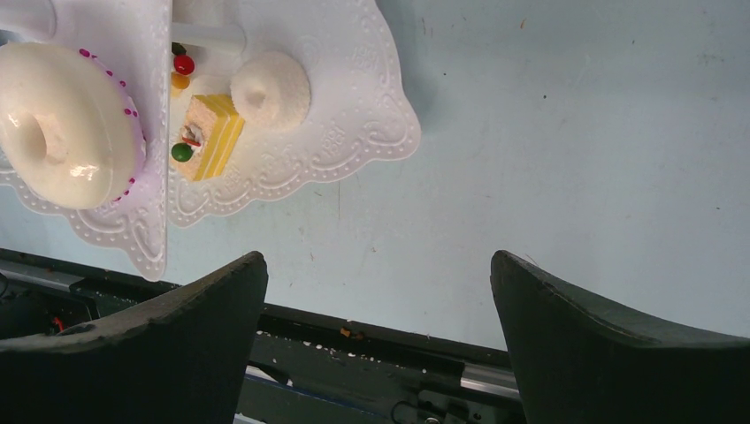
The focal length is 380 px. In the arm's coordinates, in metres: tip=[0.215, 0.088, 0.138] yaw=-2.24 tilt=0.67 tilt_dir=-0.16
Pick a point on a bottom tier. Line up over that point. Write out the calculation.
Bottom tier: pixel (354, 116)
Spot straight below the gripper: (447, 182)
Error right in the image ≈ -0.068 m
Error up in the image ≈ 0.046 m
Image right, in the arm's axes = (cos(yaw), sin(yaw)) = (cos(-2.24), sin(-2.24)) = (-0.620, -0.784)
Image up, in the arm's axes = (-sin(yaw), cos(yaw)) = (0.784, -0.620)
Move = error right * image right + error up * image up = -0.068 * (-0.620, -0.784) + 0.046 * (0.784, -0.620) = (0.078, 0.025) m
Target = tip + move = (0.215, 0.088) + (0.078, 0.025) = (0.293, 0.113) m
Length of the move = sqrt(0.078^2 + 0.025^2) = 0.082 m
Lined up already (within 0.02 m)? 0.082 >= 0.02, so no
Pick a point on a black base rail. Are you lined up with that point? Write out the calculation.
Black base rail: pixel (371, 354)
Spot straight below the gripper: (447, 182)
Error right in the image ≈ -0.061 m
Error up in the image ≈ -0.161 m
Image right, in the arm's axes = (cos(yaw), sin(yaw)) = (cos(-2.24), sin(-2.24)) = (-0.620, -0.784)
Image up, in the arm's axes = (-sin(yaw), cos(yaw)) = (0.784, -0.620)
Move = error right * image right + error up * image up = -0.061 * (-0.620, -0.784) + (-0.161) * (0.784, -0.620) = (-0.088, 0.148) m
Target = tip + move = (0.215, 0.088) + (-0.088, 0.148) = (0.127, 0.236) m
Length of the move = sqrt((-0.088)^2 + 0.148^2) = 0.172 m
Lined up (within 0.02 m)? 0.172 >= 0.02, so no
